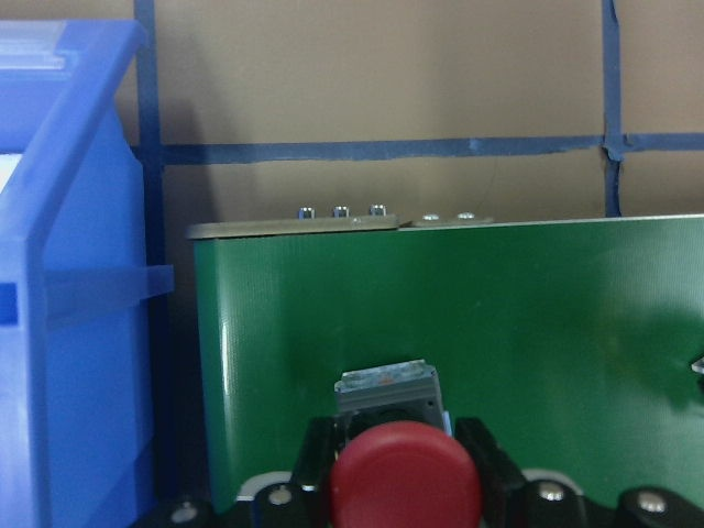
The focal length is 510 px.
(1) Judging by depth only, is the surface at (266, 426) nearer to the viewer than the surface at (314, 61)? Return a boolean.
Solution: true
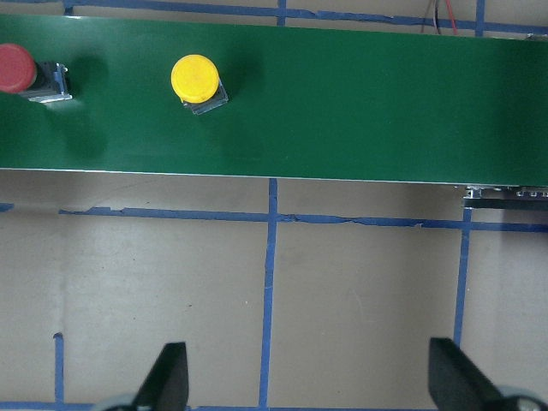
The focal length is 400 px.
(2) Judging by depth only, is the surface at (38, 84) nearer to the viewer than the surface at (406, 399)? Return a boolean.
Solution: true
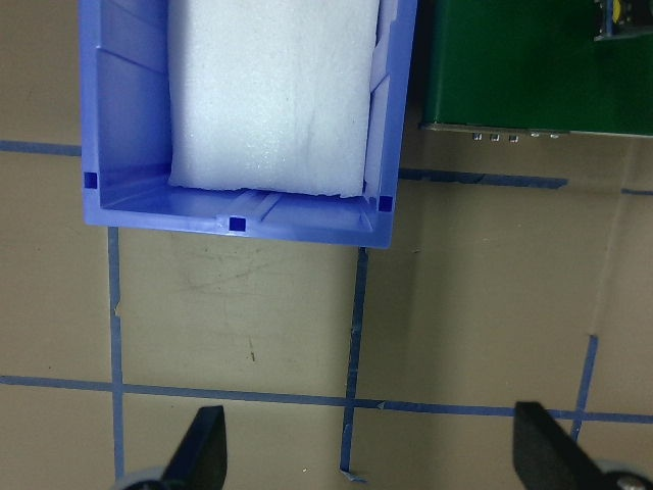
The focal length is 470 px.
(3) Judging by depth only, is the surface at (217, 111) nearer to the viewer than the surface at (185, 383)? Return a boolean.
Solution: true
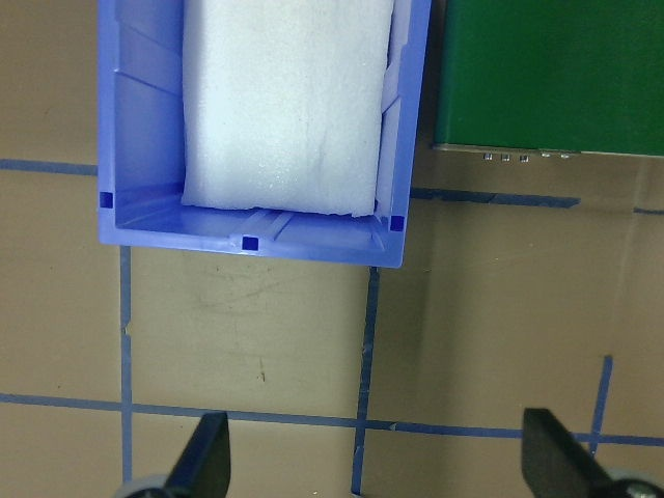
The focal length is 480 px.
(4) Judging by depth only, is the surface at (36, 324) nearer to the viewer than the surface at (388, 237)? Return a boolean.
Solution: false
